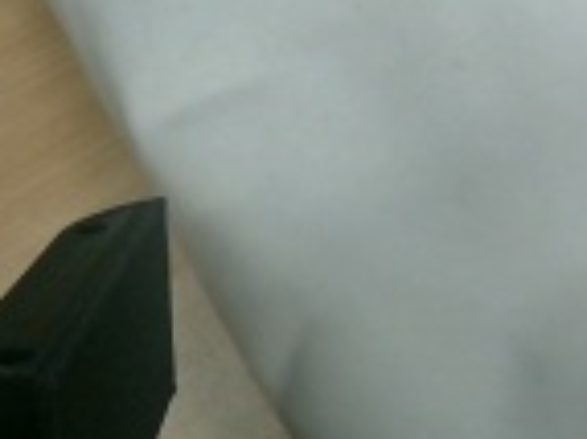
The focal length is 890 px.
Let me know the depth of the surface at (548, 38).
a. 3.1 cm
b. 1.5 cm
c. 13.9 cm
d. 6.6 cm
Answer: c
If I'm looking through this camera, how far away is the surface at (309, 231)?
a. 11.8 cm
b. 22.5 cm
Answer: a
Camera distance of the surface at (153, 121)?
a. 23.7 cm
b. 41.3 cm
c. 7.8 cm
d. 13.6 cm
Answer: d
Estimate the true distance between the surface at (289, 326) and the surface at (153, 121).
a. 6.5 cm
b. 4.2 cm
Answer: b
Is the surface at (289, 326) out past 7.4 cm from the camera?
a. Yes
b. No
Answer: a
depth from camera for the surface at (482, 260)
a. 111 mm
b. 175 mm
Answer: a
